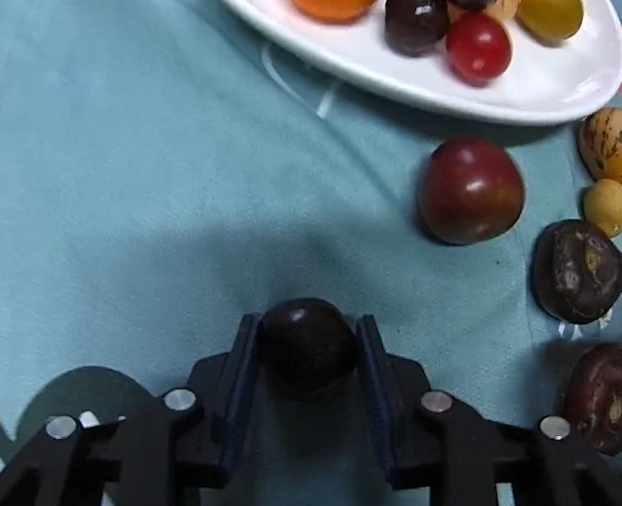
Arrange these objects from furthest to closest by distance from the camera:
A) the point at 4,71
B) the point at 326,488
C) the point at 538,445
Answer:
the point at 4,71 → the point at 326,488 → the point at 538,445

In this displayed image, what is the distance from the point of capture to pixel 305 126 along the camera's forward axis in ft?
0.49

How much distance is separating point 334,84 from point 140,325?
0.12 metres

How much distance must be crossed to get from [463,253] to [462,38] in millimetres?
88

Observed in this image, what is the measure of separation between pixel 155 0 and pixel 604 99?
0.22 metres

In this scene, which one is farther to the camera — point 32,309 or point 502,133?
point 502,133

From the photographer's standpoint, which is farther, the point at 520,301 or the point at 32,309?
the point at 520,301

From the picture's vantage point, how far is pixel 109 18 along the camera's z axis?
153 mm

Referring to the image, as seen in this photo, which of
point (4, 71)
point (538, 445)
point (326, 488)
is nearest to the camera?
point (538, 445)

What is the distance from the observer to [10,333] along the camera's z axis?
0.12m

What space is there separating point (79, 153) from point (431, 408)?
5.95 inches

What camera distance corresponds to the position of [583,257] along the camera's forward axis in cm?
13.4

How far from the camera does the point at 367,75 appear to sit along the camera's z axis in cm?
12.3

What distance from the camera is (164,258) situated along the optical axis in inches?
5.25

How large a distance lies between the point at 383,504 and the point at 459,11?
0.20 meters

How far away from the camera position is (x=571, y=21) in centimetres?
15.2

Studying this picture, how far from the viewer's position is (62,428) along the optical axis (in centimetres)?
6.6

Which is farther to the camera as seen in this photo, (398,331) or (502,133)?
(502,133)

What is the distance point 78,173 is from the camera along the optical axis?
13.6cm

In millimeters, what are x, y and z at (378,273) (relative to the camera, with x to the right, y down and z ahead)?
(24, 7, 141)

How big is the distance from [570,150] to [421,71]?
87mm

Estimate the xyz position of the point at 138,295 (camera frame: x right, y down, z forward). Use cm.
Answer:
(-6.0, 1.5, 12.9)

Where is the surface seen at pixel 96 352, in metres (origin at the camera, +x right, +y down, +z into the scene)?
(-0.075, 0.036, 0.123)
